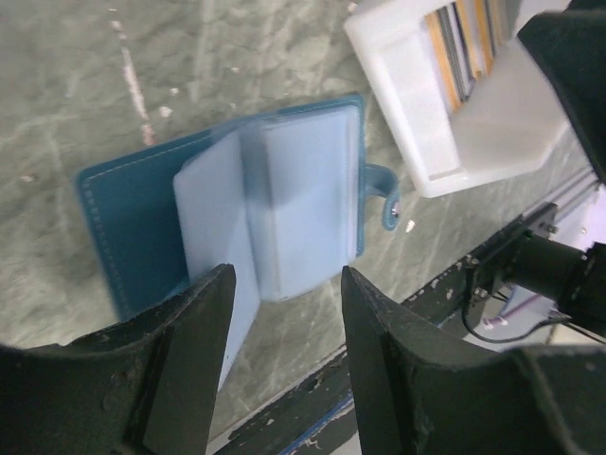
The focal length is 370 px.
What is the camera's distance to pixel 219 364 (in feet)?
0.396

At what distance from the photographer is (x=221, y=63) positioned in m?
0.156

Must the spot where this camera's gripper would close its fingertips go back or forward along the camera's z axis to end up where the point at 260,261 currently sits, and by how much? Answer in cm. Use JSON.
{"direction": "forward", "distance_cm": 4.5}

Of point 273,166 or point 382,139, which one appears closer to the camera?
point 273,166

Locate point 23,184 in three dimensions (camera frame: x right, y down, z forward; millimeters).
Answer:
(-97, -16, 127)

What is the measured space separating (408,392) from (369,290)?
0.191 feet

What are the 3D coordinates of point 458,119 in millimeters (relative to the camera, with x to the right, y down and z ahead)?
(102, -72, 240)

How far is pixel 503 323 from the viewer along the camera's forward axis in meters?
0.496

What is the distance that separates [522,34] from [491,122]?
2.88 inches

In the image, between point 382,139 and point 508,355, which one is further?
point 382,139

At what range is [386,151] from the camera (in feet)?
0.794

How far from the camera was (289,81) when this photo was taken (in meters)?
0.179

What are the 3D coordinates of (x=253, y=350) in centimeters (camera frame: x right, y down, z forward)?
(-3.0, 7.4, 22.7)

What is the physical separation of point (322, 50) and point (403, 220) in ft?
0.470

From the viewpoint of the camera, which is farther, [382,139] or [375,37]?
[382,139]

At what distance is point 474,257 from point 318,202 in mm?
255

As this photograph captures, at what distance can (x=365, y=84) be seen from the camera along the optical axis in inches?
8.31

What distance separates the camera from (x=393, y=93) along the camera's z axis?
0.178m

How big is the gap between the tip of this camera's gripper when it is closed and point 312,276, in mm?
67

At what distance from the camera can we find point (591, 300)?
35.1 centimetres

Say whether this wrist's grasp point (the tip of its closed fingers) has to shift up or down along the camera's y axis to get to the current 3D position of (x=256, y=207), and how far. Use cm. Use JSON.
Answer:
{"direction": "up", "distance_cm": 3.0}

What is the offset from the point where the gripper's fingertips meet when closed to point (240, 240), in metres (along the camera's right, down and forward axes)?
(-0.031, -0.014, 0.029)

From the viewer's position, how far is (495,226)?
0.397m

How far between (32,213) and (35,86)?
4.4 centimetres

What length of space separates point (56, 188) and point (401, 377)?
0.135 meters

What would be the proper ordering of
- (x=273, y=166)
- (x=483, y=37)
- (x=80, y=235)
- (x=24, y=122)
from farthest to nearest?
(x=483, y=37) > (x=273, y=166) > (x=80, y=235) > (x=24, y=122)

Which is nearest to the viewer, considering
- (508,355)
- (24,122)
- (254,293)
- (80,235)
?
(508,355)
